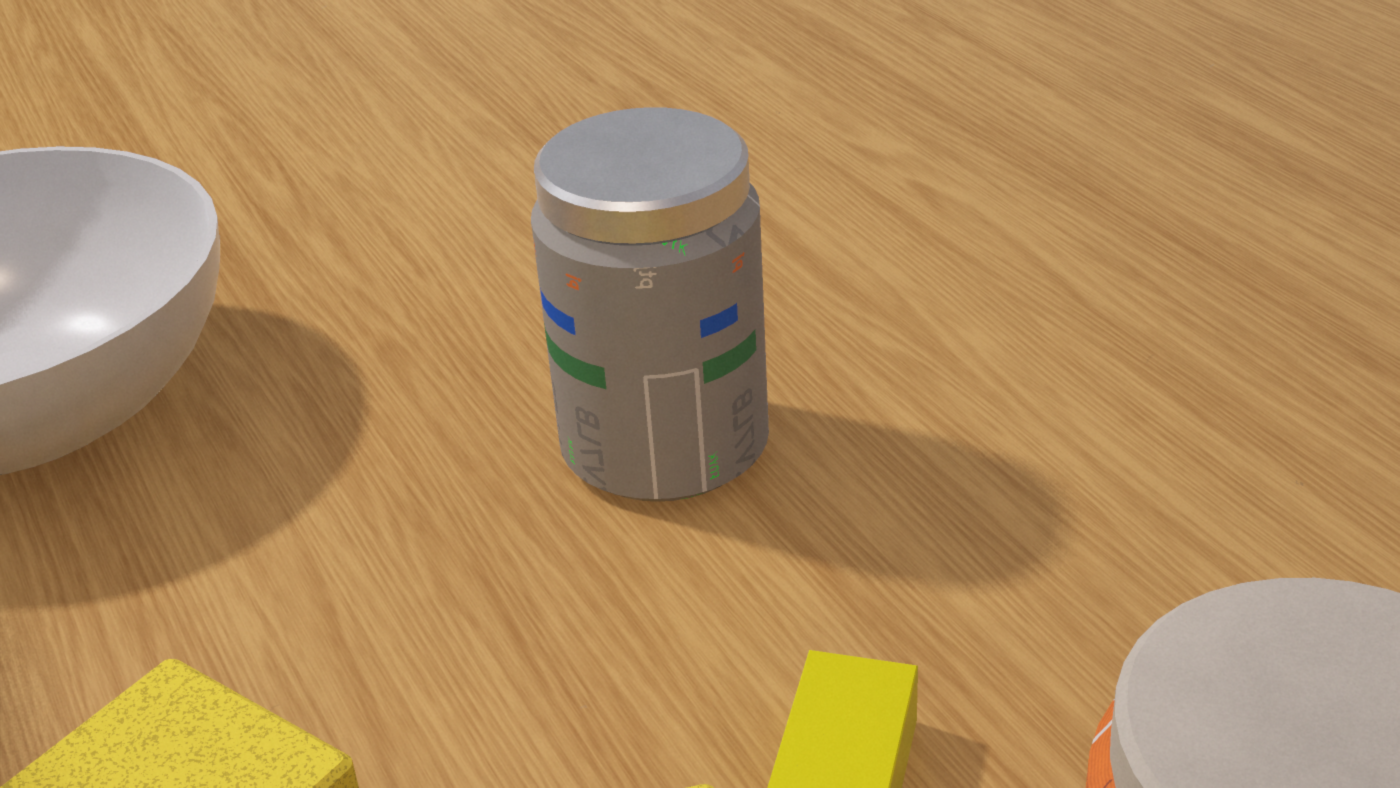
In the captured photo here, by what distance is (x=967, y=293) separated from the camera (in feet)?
2.23

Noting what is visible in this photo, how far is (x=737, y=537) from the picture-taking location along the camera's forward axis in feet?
1.86

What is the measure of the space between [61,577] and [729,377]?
23.0 centimetres

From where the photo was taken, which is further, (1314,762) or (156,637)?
(156,637)

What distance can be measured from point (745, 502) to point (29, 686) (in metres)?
0.23

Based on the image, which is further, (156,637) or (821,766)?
(156,637)

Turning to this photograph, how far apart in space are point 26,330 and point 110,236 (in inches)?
1.95

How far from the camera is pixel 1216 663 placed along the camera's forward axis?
31.5cm

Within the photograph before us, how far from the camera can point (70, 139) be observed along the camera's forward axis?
2.744 feet

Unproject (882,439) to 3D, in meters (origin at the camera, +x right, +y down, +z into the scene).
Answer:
(0.064, 0.016, 0.605)

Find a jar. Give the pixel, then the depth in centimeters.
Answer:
(652,301), 53.0 centimeters

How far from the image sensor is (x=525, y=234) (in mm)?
736

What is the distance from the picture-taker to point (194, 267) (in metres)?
0.60

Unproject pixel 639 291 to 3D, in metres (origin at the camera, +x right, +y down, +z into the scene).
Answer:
(-0.019, -0.031, 0.528)

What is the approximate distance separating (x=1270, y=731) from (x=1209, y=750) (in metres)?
0.01

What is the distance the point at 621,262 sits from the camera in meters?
0.52

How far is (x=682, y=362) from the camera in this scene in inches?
21.45

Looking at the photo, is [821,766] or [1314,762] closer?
[1314,762]
